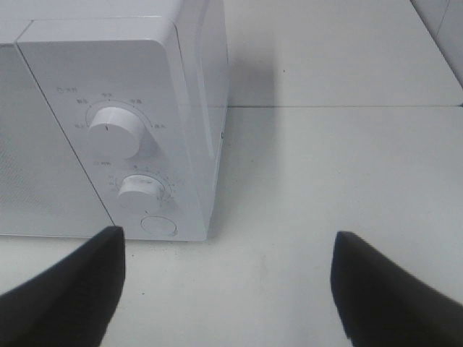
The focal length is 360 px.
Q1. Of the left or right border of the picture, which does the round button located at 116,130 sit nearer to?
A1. left

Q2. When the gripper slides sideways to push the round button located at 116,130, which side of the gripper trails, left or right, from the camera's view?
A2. right

